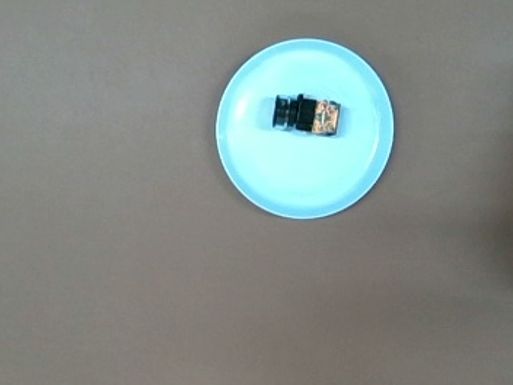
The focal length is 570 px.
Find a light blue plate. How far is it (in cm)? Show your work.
Position in the image: (293, 174)
Edge pixels: (304, 40), (304, 218)
Size in the image = 218 − 40 = 178 px
Actual size ≈ 18.5 cm
Depth = focal length × actual size / size in the image = 570 × 18.5 / 178 = 59.2 cm
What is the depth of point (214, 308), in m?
0.65
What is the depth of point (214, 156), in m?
0.62
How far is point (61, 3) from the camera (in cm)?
59.6
